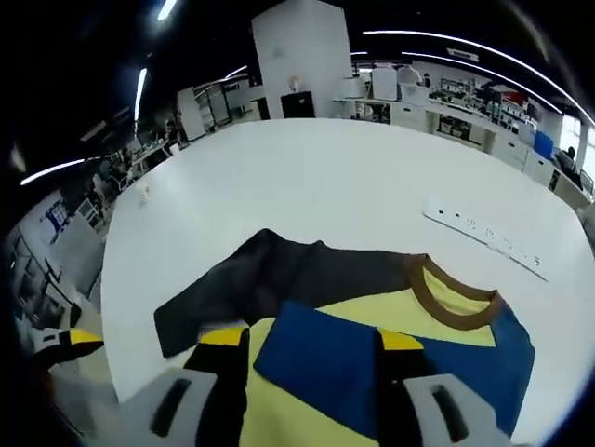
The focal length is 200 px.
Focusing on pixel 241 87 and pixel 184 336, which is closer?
pixel 184 336

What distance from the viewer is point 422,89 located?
1298 mm

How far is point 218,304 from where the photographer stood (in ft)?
0.719

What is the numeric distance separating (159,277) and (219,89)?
6.491 m

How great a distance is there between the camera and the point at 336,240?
0.277 m

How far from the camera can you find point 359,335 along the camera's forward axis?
172mm

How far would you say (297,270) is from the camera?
243mm

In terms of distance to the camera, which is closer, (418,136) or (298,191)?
(298,191)

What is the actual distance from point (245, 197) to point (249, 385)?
0.355 metres

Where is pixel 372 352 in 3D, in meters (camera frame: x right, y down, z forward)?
(0.061, 0.105, 0.157)

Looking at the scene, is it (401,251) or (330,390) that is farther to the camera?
(401,251)

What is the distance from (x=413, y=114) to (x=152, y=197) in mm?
2207

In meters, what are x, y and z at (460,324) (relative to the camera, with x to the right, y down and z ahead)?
(0.168, 0.091, 0.152)

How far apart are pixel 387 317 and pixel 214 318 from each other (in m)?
0.199

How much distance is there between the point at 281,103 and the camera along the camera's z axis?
7.317 ft

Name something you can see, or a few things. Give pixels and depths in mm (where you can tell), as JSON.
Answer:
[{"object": "white perforated strip", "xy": [483, 240]}, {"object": "blue sleeve", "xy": [316, 363], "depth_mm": 157}, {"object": "brown collar", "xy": [452, 291], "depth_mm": 182}]

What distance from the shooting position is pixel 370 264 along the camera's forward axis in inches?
9.23

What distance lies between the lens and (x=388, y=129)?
0.673 metres
